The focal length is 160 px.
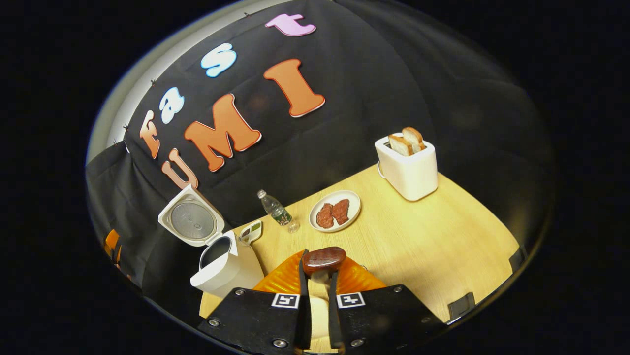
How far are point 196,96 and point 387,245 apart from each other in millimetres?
1022

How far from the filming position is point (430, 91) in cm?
44.2

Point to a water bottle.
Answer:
(275, 209)

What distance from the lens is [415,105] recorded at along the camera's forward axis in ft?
1.84

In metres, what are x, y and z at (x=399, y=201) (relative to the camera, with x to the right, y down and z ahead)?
(0.265, 0.072, 0.440)

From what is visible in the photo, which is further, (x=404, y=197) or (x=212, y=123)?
(x=212, y=123)

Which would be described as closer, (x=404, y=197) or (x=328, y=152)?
(x=404, y=197)

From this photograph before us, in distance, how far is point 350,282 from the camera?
77 millimetres

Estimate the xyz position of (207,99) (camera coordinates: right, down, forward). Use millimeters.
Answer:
(-511, -439, 515)

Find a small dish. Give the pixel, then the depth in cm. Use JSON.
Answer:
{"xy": [250, 232], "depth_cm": 73.4}

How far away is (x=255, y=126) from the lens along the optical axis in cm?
62.1

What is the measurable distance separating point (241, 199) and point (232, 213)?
0.17 meters

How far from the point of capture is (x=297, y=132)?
650mm

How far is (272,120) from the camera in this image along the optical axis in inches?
24.17

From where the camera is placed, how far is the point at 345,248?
40.3 centimetres

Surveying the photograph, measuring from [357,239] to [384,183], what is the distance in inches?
10.97

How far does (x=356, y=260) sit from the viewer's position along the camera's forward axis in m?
0.35

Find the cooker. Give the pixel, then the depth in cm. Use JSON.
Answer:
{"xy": [224, 268], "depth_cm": 29.2}

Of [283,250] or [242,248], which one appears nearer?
[242,248]

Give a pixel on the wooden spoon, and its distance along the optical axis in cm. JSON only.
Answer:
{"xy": [323, 260], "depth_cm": 9.3}

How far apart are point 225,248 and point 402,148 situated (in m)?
0.72

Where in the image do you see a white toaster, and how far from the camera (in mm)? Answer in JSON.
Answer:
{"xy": [408, 167], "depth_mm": 340}
